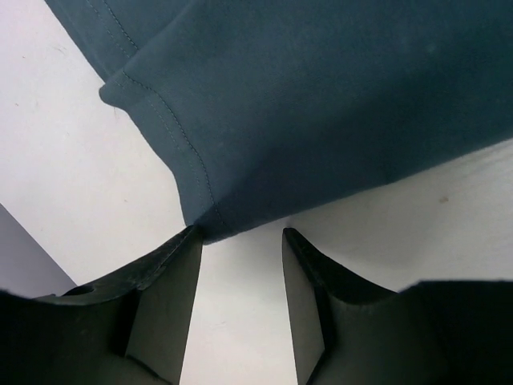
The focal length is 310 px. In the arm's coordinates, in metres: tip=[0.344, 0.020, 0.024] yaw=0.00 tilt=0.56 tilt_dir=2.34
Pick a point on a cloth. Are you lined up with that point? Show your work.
Cloth: at (280, 107)
Going straight down, the gripper lands at: (241, 233)
Gap right in the picture ~ 0.018 m
Gap up in the picture ~ 0.061 m
Picture right, in the arm's axes = (cos(yaw), sin(yaw)) = (cos(0.00), sin(0.00)) = (1.000, 0.000)
Picture up, in the arm's axes = (-sin(yaw), cos(yaw)) = (0.000, 1.000)
Move = gap right * picture right + gap up * picture up = 0.018 * (1.000, 0.000) + 0.061 * (0.000, 1.000) = (0.018, 0.061) m
Goal = tip + move = (0.344, 0.020) + (0.018, 0.061) = (0.362, 0.081) m
Length of the move = sqrt(0.018**2 + 0.061**2) = 0.064 m
Lined up (within 0.02 m)? 0.064 >= 0.02, so no
